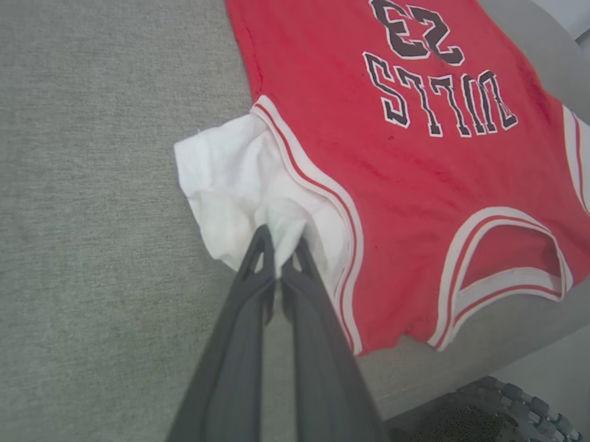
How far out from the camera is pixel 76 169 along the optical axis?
0.478ft

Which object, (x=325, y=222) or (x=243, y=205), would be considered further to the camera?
(x=325, y=222)

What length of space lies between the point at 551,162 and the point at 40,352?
404mm

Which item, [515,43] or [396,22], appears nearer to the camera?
[396,22]

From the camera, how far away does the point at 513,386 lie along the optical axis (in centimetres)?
41.2

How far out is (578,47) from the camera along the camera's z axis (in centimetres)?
45.9

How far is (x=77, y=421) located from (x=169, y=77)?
18.3 centimetres

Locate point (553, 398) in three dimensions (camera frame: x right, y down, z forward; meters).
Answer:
(0.471, 0.325, 0.538)

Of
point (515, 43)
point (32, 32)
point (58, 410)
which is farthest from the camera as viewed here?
point (515, 43)

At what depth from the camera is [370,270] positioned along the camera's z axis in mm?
183

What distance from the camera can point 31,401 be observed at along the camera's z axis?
122mm

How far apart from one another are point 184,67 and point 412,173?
0.551 ft

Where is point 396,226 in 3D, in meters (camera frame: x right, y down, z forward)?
(0.066, 0.003, 0.200)

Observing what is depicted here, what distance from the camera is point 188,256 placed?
0.508 ft

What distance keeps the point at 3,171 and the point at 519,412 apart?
22.41 inches

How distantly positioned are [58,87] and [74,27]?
4.6 centimetres

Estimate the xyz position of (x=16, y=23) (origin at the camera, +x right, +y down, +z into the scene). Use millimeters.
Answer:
(-161, -114, 158)

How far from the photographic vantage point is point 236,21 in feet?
0.680

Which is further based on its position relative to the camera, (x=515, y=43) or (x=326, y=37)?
(x=515, y=43)

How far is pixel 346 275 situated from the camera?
17.3cm

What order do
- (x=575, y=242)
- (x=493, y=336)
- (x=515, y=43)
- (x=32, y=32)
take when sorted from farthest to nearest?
(x=515, y=43), (x=575, y=242), (x=493, y=336), (x=32, y=32)

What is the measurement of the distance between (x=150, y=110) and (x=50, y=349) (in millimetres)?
128

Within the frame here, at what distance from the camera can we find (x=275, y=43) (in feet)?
0.695
